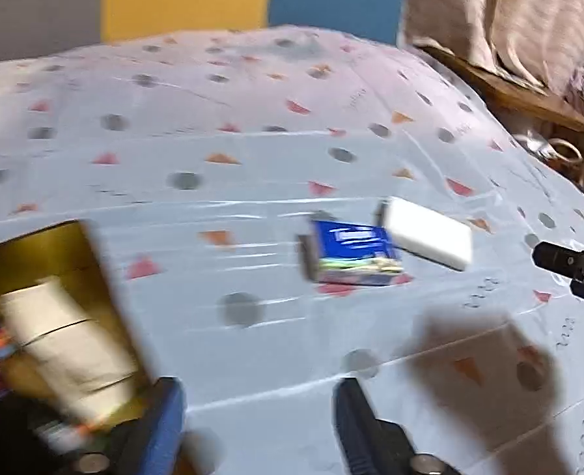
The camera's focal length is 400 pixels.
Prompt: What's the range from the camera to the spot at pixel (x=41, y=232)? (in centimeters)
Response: It's roughly 24.5 cm from the lens.

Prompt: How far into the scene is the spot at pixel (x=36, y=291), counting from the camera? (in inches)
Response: The depth is 9.0 in.

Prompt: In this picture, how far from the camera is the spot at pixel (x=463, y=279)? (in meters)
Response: 0.377 m from the camera.

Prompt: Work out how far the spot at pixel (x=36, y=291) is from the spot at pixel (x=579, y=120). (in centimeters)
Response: approx 143.1 cm

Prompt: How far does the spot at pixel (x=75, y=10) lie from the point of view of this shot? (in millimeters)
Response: Its depth is about 720 mm.

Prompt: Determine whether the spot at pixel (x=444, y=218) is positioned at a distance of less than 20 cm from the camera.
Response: No

